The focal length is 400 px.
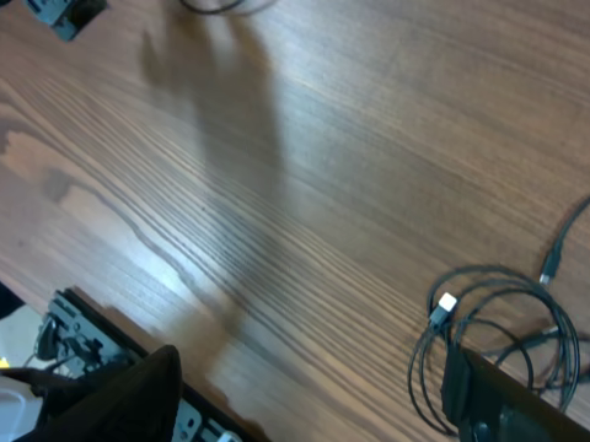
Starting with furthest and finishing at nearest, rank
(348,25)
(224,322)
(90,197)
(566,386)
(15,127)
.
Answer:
1. (15,127)
2. (90,197)
3. (224,322)
4. (348,25)
5. (566,386)

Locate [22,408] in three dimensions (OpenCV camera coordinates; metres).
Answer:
(-0.199, 0.138, 0.303)

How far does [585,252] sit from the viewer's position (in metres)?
0.331

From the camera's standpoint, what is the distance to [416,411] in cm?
38.3

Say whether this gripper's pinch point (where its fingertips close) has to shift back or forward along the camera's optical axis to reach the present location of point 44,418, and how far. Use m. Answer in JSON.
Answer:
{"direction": "forward", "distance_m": 0.219}

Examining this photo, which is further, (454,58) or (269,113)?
(269,113)

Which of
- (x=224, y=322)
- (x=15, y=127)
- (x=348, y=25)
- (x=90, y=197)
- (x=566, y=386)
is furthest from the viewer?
(x=15, y=127)

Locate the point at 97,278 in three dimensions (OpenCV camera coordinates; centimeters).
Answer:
(-24.4, 7.1, 50.9)

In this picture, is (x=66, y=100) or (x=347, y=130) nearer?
(x=347, y=130)

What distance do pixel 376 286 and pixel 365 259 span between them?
1.14 inches

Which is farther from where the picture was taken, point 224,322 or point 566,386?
point 224,322

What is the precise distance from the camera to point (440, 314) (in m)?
0.366

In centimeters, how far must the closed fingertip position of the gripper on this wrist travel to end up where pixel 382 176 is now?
31.5

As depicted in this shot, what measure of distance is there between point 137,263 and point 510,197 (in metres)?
0.415

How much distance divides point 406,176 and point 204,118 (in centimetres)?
23.2

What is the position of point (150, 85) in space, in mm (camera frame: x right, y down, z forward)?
(-168, -159, 476)

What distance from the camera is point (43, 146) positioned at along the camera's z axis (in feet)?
1.747

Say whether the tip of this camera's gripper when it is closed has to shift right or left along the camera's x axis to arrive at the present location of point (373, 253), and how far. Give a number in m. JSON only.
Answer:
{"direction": "right", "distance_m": 0.073}

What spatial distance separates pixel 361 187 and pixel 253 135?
5.16 inches

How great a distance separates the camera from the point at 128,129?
0.488 meters

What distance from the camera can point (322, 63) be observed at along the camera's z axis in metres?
0.407

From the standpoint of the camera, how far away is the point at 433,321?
0.369 m

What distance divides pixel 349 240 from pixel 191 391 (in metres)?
0.256

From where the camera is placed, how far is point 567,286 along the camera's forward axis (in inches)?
13.25

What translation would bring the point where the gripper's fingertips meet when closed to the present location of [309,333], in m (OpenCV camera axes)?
(0.010, 0.083, 0.323)

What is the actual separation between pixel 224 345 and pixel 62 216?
272 millimetres

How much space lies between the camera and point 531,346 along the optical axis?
34.5 cm
